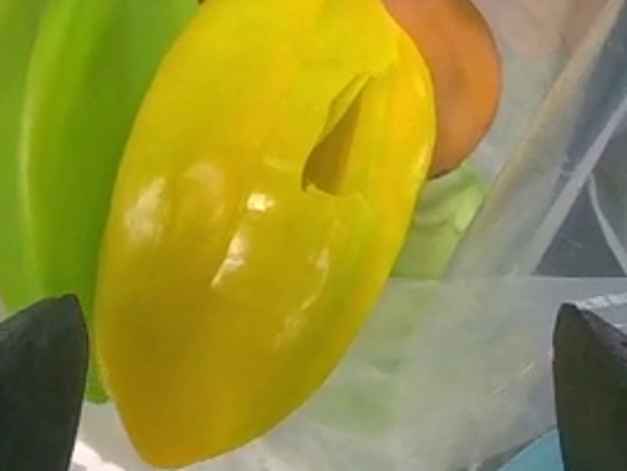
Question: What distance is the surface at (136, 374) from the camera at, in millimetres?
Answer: 182 mm

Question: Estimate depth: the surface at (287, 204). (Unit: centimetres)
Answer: 17.1 cm

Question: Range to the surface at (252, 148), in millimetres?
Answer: 170 mm

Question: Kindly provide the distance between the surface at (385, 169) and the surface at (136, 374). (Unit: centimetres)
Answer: 5.8 cm

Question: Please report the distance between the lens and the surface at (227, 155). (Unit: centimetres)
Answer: 16.9 cm

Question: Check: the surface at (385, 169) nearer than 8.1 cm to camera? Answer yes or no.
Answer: no

